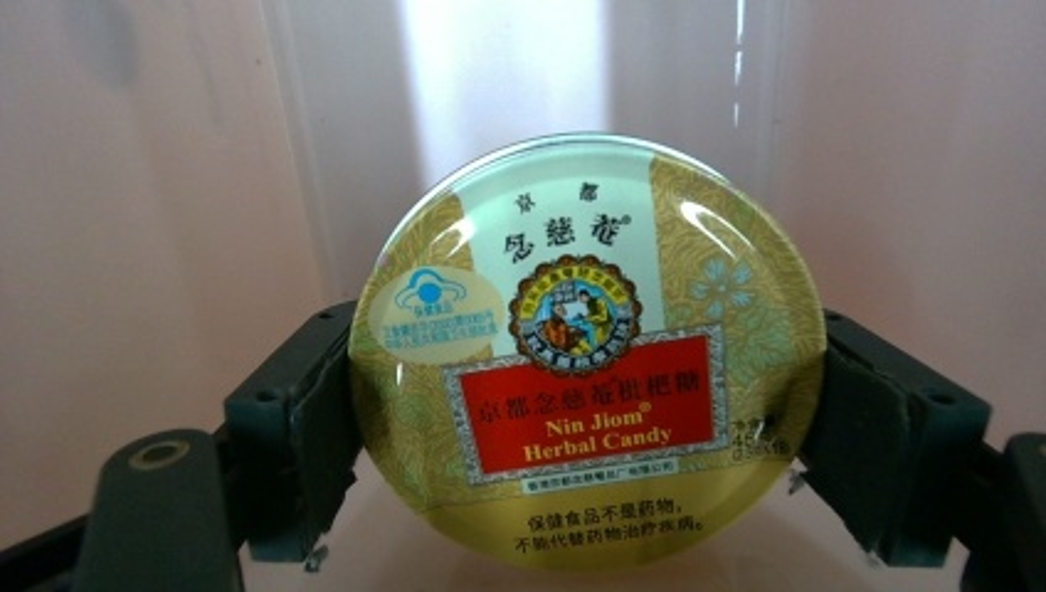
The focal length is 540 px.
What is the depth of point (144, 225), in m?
0.161
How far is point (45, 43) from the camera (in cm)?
14.4
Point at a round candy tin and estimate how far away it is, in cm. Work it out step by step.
Location: (585, 344)
Edges: (424, 515), (744, 195)
Apparent span = sqrt((744 - 424)**2 + (515 - 195)**2) = 453 px
Actual span ~ 6.1 cm
Depth = focal length * actual span / apparent span = 540 * 6.1 / 453 = 7.3 cm
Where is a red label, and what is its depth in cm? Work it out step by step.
Location: (551, 418)
Edges: (472, 426), (711, 387)
Apparent span = sqrt((711 - 472)**2 + (426 - 387)**2) = 242 px
Actual span ~ 3.2 cm
Depth = focal length * actual span / apparent span = 540 * 3.2 / 242 = 7.1 cm
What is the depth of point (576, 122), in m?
0.157
